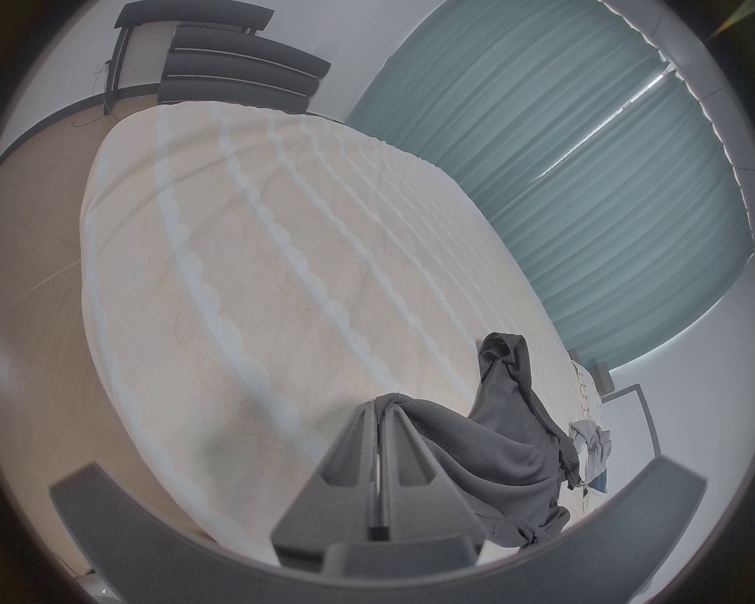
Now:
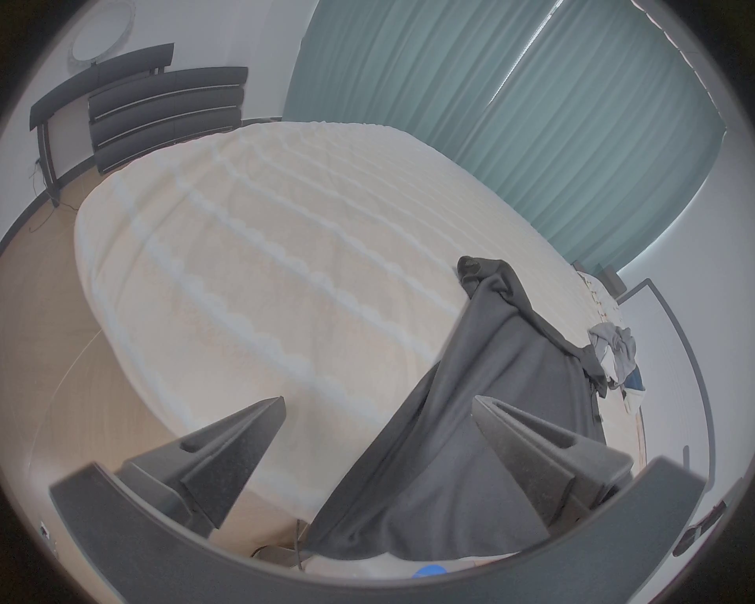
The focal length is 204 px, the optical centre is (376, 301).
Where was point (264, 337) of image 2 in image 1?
[251, 363]
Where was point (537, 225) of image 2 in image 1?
[546, 305]
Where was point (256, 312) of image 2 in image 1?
[252, 328]
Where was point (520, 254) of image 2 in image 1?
[527, 332]
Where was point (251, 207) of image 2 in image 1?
[287, 200]
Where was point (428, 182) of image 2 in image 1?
[464, 236]
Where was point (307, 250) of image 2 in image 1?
[332, 271]
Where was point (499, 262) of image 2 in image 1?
[519, 338]
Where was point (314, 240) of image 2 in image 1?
[343, 263]
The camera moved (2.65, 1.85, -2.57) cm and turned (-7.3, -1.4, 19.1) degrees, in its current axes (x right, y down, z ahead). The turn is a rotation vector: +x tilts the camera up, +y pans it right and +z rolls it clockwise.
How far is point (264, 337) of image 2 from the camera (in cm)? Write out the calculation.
Same point in image 1: (251, 363)
Lens distortion: too large to triangulate
Depth ≈ 14.3 cm
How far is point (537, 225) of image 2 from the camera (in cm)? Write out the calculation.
Same point in image 1: (546, 305)
Lens distortion: too large to triangulate
Depth ≈ 126.0 cm
